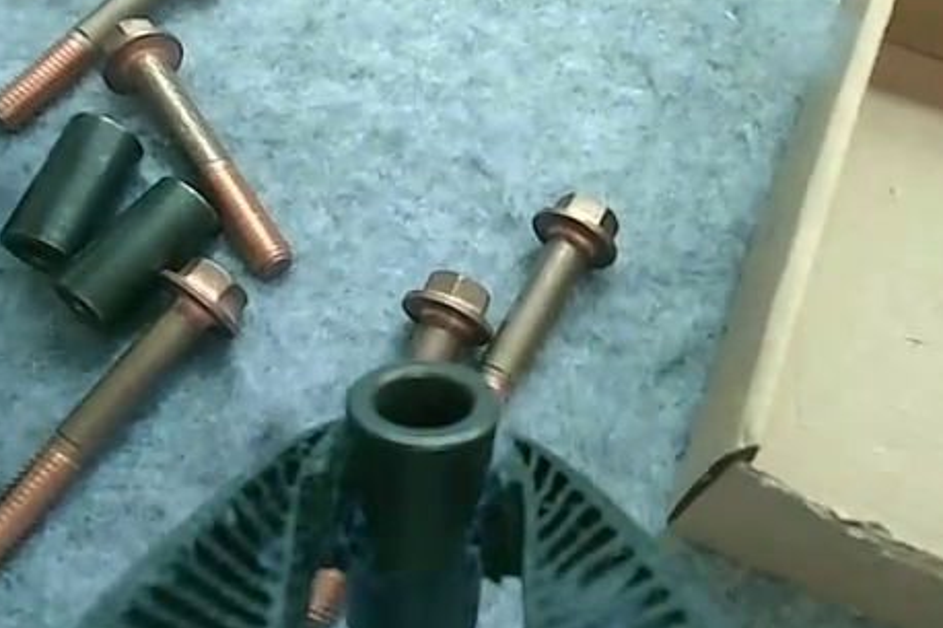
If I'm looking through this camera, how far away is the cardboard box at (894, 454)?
Roughly 196 mm
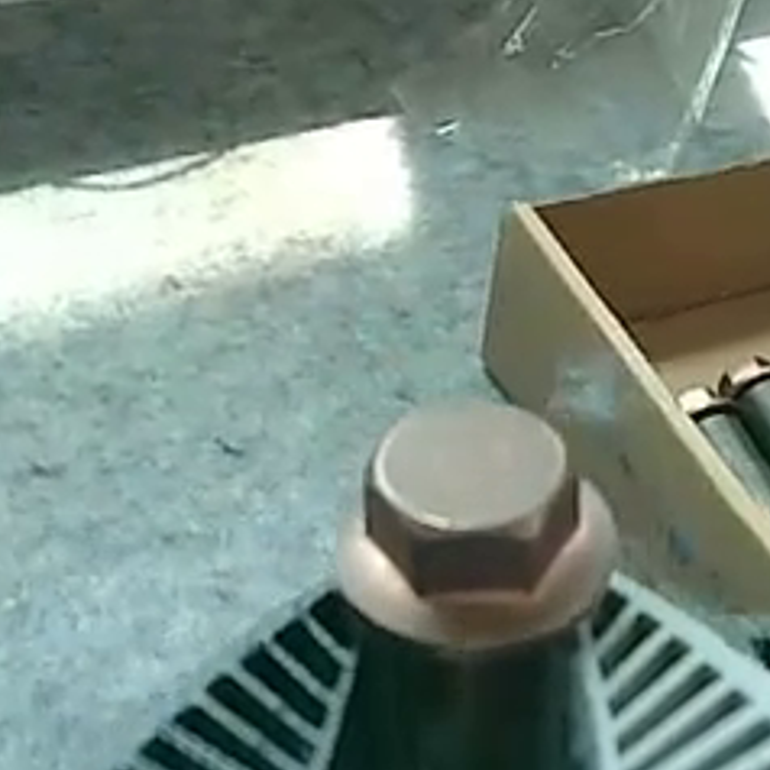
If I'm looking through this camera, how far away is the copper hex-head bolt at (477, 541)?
Roughly 106 mm
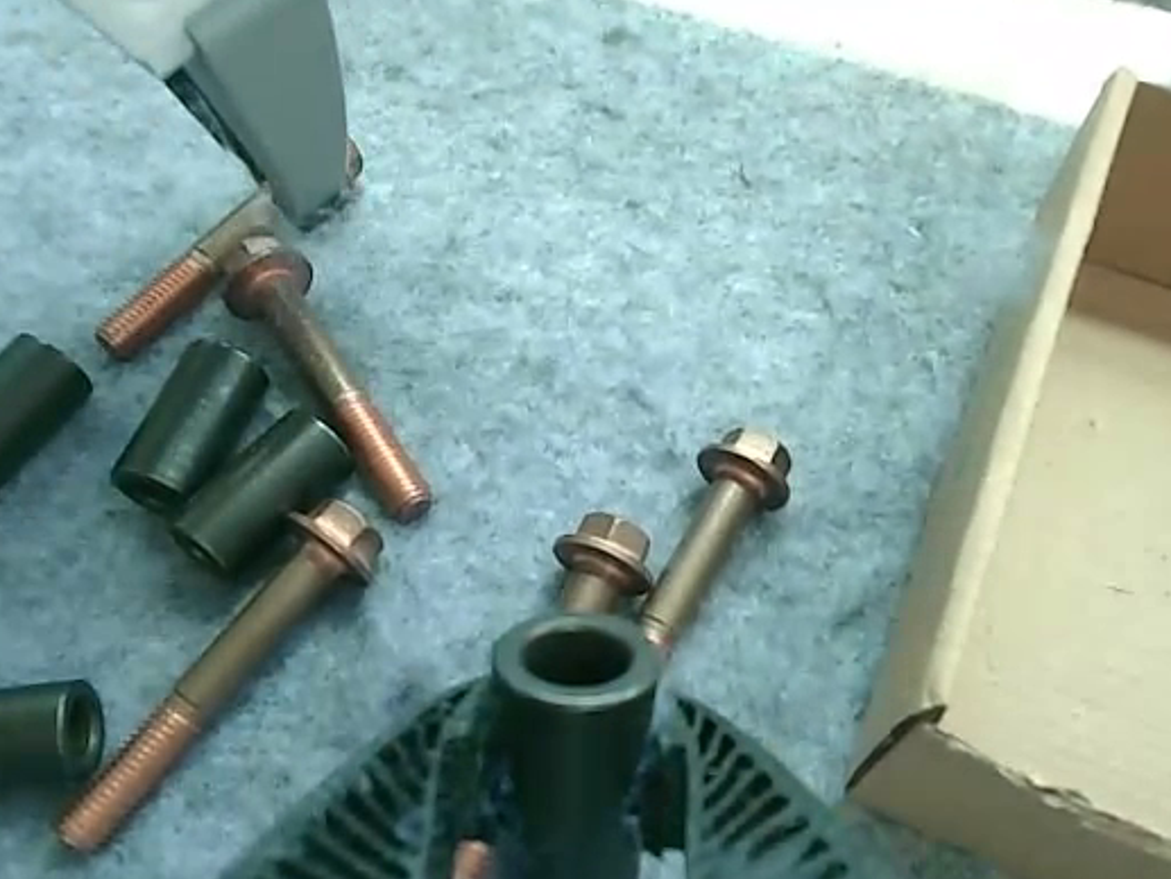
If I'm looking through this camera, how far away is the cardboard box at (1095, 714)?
Roughly 196 mm
